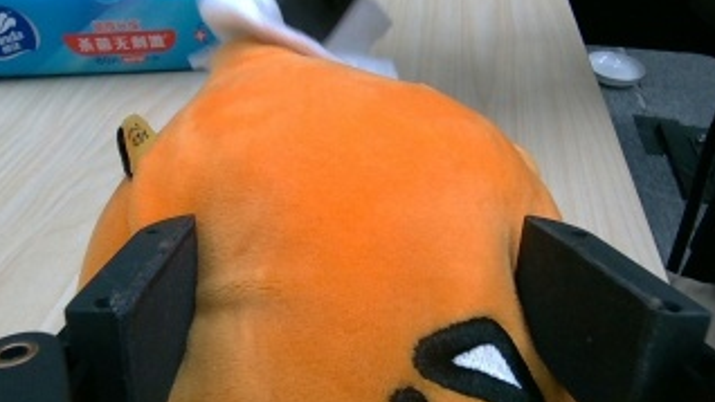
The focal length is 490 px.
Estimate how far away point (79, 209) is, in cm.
21.7
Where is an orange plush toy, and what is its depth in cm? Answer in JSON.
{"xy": [365, 378], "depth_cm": 7.5}
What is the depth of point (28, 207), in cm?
21.8
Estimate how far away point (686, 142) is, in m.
1.260
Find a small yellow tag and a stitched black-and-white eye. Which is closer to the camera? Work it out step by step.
Small yellow tag: at (138, 135), depth ≈ 10.6 cm
Stitched black-and-white eye: at (468, 360), depth ≈ 7.5 cm
Depths: 7.5 < 10.6
Closer: stitched black-and-white eye
